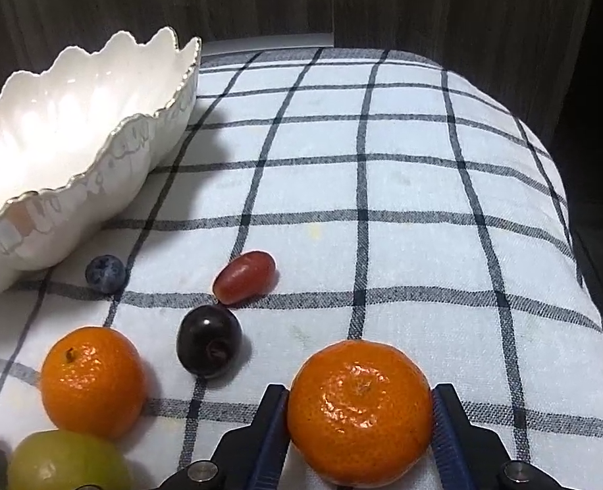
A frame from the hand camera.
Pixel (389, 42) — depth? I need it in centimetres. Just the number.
58.3
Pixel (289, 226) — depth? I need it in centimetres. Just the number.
20.8
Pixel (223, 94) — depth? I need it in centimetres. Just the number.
33.2
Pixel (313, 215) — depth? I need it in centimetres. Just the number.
21.1
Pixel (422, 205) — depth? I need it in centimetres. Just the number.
20.7
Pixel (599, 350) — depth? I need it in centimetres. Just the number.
13.3
